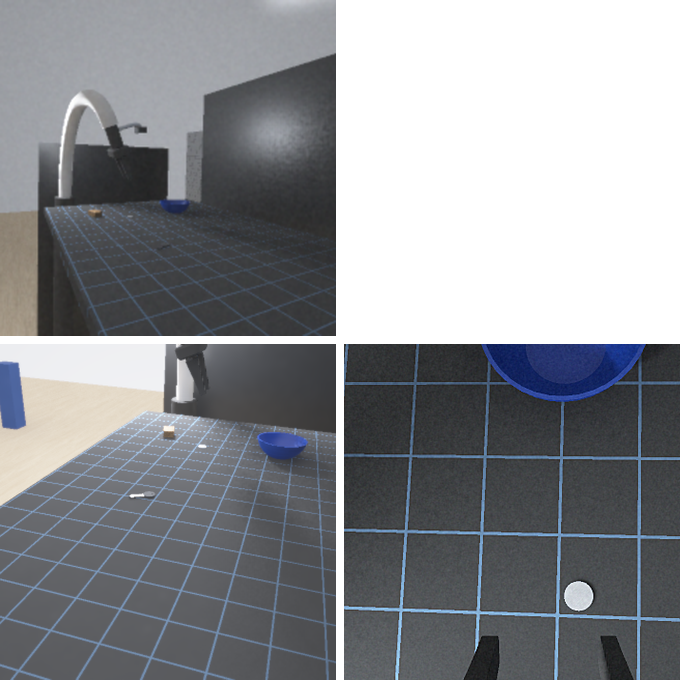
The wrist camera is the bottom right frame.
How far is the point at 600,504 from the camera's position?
0.285m

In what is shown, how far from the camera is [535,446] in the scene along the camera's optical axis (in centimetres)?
29.8

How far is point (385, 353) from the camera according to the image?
32.7 cm

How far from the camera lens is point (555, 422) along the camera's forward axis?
0.976ft

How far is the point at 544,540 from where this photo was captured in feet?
0.952

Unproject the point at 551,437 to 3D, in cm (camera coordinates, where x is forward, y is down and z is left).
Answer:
(29.7, -5.6, -3.1)

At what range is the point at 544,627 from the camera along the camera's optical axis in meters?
0.284

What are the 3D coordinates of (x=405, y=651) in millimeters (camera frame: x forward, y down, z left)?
(300, 103, 77)

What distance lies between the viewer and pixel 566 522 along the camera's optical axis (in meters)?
0.289

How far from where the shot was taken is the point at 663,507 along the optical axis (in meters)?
0.277

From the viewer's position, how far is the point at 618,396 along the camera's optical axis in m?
0.291
